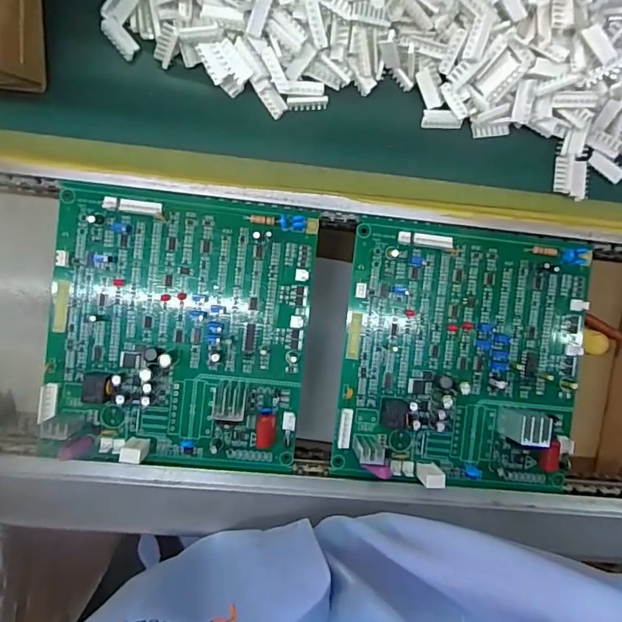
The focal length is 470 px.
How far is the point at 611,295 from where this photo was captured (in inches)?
18.65

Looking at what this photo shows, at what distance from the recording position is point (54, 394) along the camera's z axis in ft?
1.077

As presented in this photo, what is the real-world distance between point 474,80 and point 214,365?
268 mm

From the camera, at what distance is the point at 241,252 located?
13.19 inches

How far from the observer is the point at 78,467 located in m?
0.338

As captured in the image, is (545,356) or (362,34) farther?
(545,356)

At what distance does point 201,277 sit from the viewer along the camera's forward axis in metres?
0.334

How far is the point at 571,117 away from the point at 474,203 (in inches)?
3.24

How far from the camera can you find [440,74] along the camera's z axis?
0.326m

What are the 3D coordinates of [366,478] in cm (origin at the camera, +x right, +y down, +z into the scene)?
(4.1, 12.3, 34.7)

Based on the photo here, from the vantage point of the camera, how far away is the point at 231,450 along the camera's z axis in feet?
1.123

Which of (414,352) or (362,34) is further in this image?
(414,352)

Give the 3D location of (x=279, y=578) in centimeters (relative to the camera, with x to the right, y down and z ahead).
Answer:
(-1.7, 14.3, 25.4)

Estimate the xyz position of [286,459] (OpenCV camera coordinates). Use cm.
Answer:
(-1.8, 10.8, 34.5)

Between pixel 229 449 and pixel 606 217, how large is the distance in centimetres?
31.8

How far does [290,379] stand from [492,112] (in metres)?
0.233

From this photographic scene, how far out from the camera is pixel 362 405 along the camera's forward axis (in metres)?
0.347

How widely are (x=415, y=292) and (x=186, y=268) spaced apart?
0.541ft

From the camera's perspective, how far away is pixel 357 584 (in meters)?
0.224

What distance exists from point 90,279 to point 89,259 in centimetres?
1.4
